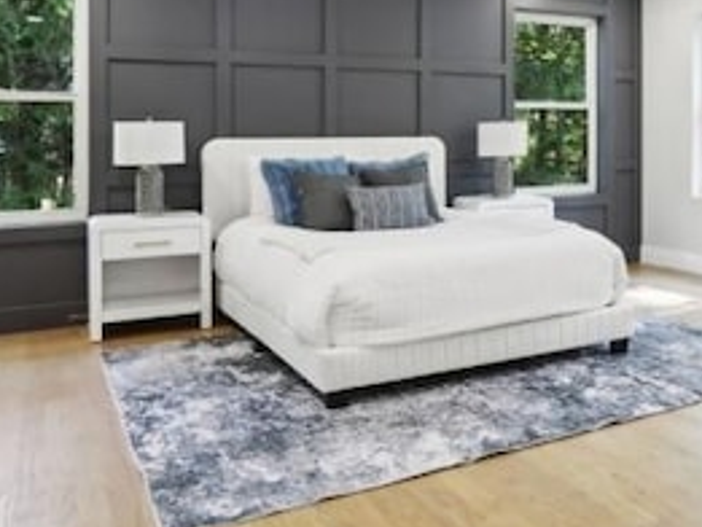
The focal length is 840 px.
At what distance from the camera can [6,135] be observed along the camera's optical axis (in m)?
5.60

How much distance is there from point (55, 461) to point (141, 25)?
3.05m

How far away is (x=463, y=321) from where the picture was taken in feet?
12.7

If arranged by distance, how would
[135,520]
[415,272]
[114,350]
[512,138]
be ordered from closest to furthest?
[135,520] < [415,272] < [114,350] < [512,138]

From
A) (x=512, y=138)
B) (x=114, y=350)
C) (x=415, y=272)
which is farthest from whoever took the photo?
(x=512, y=138)

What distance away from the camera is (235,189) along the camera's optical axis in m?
5.74

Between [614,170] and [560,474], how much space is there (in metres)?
4.54

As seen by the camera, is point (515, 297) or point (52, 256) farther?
point (52, 256)

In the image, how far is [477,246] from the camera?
3980mm

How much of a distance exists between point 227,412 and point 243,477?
0.70m

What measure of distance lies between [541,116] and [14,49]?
3766mm

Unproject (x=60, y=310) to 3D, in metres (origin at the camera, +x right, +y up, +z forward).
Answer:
(-1.66, -0.24, 5.68)

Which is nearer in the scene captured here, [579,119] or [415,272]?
[415,272]

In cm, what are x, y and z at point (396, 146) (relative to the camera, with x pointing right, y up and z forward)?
(33, 83, 605)

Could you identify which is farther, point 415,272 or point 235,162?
point 235,162

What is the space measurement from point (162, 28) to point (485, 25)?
2.34 meters

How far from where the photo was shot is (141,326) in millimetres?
5600

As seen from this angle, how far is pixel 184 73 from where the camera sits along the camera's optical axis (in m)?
5.73

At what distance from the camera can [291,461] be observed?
10.7 feet

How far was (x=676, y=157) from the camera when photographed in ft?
21.7

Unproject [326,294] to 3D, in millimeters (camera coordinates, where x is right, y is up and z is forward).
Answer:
(-79, -117, 3665)

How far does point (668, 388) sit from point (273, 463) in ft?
5.67

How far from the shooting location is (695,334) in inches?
180
